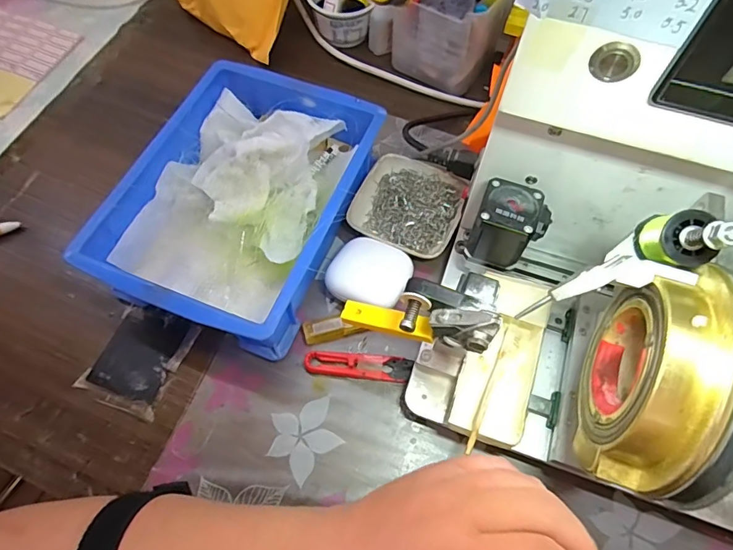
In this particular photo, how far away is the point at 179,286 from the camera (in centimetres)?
41.3

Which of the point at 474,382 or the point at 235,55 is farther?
the point at 235,55

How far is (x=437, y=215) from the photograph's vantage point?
1.468ft

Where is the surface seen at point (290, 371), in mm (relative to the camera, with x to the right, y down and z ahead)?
(-64, 80, 398)

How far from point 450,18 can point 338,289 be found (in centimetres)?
29.1

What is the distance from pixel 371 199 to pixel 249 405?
0.717 ft

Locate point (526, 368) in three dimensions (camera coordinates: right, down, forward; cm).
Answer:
(12.6, 7.4, 37.5)

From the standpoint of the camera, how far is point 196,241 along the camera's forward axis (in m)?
0.421

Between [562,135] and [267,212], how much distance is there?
0.776 feet

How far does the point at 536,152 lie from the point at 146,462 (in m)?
0.372

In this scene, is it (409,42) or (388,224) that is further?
(409,42)

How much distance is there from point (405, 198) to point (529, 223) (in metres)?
0.151

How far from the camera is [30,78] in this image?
554 mm

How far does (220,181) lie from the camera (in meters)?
0.423

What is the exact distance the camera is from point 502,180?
355mm

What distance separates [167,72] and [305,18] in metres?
0.180

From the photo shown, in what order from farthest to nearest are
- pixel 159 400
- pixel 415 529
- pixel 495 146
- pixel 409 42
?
pixel 409 42, pixel 159 400, pixel 495 146, pixel 415 529

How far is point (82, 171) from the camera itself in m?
0.519

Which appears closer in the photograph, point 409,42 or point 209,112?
point 209,112

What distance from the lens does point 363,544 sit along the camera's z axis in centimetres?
19.9

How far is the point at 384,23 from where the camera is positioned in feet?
1.748

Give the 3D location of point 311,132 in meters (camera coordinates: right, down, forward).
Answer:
(-0.052, -0.133, 0.444)

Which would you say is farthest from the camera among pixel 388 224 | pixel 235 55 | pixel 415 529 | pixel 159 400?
pixel 235 55
